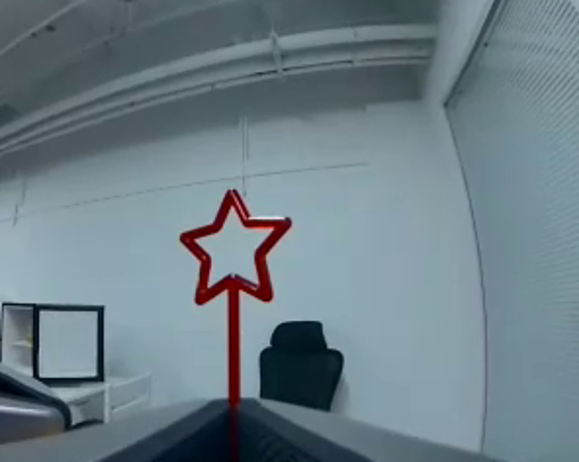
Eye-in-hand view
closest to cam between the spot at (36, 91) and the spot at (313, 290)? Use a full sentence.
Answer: Checking the spot at (36, 91) against the spot at (313, 290), the one with less depth is the spot at (313, 290).
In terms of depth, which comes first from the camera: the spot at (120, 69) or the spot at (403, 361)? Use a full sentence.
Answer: The spot at (120, 69) and the spot at (403, 361) differ in depth, and the closer of them is the spot at (403, 361).
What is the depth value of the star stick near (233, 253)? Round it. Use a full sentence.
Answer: The distance between the lens and the star stick near (233, 253) is 2.0 metres.
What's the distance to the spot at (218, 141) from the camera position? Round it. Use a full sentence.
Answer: Looking through the camera, the spot at (218, 141) is about 2.2 metres away.
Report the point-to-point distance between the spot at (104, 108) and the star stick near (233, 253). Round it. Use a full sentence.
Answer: The real-world distance between the spot at (104, 108) and the star stick near (233, 253) is approximately 1.5 metres.
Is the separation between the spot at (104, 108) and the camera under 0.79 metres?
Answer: No
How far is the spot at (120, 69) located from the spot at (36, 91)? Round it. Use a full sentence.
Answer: Going straight from the spot at (120, 69) to the spot at (36, 91) covers 1.0 metres.
